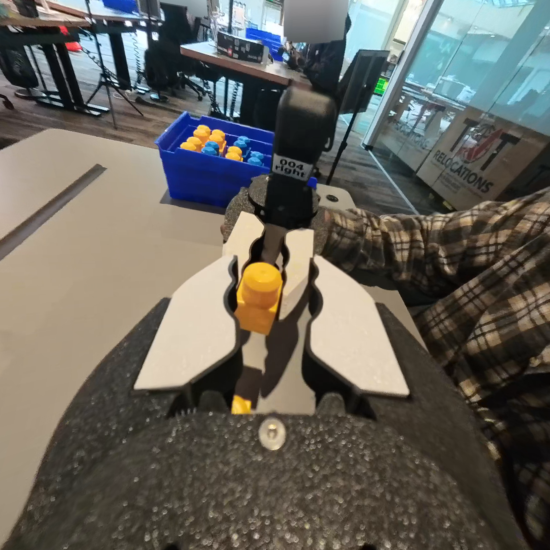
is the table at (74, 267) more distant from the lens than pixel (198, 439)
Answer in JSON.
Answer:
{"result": true}
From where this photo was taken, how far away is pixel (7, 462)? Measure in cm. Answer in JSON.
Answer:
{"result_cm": 17.6}
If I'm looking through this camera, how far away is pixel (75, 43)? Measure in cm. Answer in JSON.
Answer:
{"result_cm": 383.8}
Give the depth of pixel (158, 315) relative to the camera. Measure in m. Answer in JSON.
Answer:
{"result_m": 0.084}
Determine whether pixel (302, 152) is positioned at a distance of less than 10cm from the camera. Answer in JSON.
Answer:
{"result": false}
